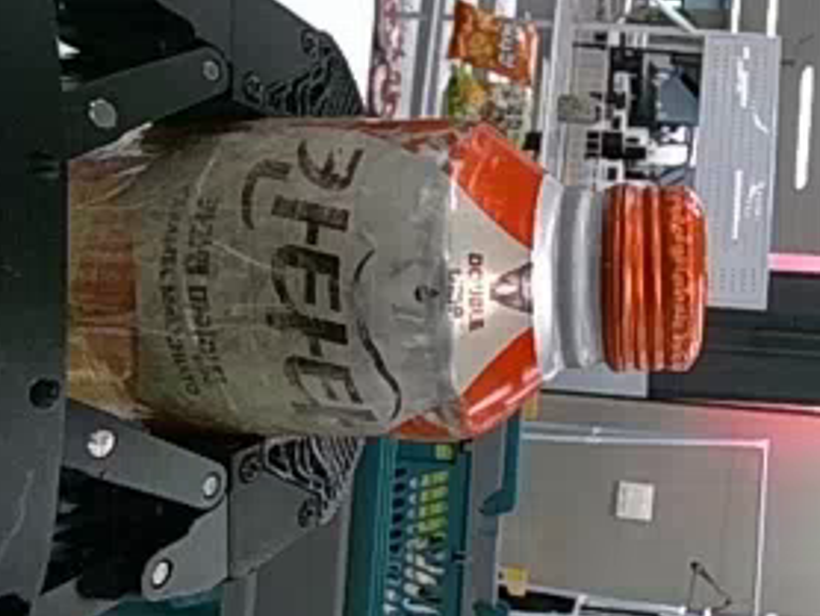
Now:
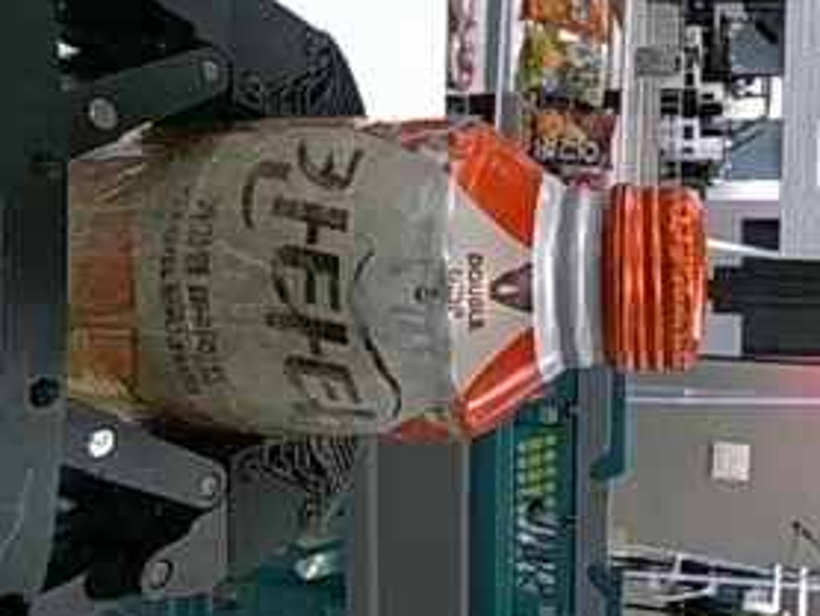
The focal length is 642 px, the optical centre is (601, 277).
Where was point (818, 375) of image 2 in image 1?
[721, 418]
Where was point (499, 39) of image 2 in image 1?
[426, 74]
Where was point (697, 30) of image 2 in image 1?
[625, 77]
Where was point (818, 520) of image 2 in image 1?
[715, 560]
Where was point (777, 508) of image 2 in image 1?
[677, 548]
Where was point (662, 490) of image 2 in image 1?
[565, 530]
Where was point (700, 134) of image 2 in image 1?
[623, 176]
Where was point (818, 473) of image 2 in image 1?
[718, 513]
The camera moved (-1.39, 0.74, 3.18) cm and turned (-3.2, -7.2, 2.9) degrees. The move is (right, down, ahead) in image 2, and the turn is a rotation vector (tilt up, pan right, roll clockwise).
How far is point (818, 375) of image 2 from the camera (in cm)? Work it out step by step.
In image 1: (721, 418)
Lens distortion: small
Without the rotation = (721, 418) rotated by (3.2, 7.2, -2.9) degrees = (812, 376)
Disparity in x = 812 - 818 = -6 px, too small to triangulate
Depth ≈ 217.9 cm
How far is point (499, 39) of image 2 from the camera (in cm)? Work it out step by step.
In image 1: (426, 74)
Lens distortion: small
Without the rotation = (426, 74) rotated by (3.2, 7.2, -2.9) degrees = (497, 47)
Disparity in y = 47 - 39 = 8 px, too small to triangulate
Depth ≈ 250.4 cm
